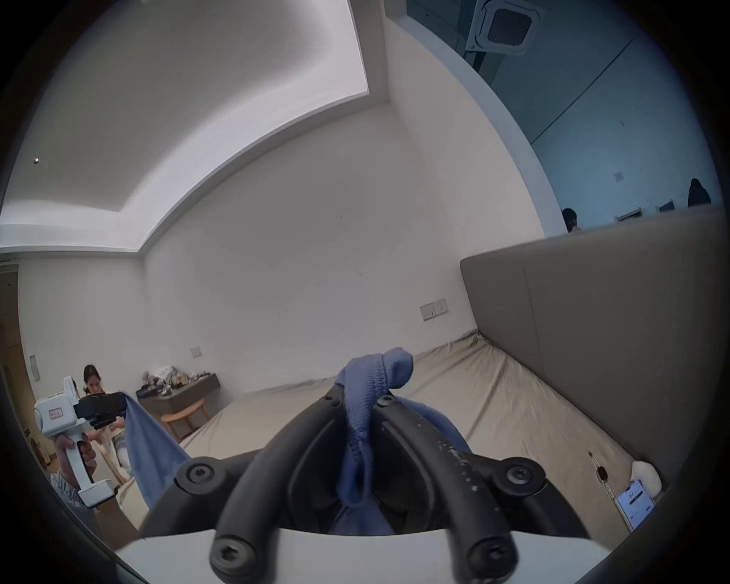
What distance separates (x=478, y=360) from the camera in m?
0.986

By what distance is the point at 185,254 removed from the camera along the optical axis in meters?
1.619

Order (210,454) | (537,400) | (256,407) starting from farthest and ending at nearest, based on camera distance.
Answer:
1. (256,407)
2. (210,454)
3. (537,400)

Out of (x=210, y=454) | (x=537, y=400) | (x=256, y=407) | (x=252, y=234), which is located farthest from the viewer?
(x=252, y=234)

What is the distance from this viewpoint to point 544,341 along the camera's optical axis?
0.532 m

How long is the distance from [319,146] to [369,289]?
1165 millimetres

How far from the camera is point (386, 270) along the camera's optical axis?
1.398 meters

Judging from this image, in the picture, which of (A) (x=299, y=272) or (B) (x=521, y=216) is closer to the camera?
(B) (x=521, y=216)

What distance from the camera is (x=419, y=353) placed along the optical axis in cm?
140.1

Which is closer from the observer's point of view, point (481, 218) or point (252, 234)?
point (481, 218)

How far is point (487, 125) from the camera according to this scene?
0.500 metres

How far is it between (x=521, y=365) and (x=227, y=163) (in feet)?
7.787

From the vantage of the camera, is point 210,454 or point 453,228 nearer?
point 210,454

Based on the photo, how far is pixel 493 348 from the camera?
103.5 cm

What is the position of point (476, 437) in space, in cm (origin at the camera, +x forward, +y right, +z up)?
(51.7, 34.8, -45.2)

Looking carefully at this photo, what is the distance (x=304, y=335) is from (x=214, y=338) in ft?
3.109

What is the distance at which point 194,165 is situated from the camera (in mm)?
1360

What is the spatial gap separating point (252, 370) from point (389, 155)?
6.539 ft

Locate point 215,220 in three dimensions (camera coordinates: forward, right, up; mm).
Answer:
(1546, -1327, 636)

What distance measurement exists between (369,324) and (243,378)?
123.4 cm

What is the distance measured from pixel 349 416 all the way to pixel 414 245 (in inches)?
53.86

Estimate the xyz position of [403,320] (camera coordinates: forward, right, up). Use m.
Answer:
(1.407, 0.256, -0.186)

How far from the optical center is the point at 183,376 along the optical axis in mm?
1534
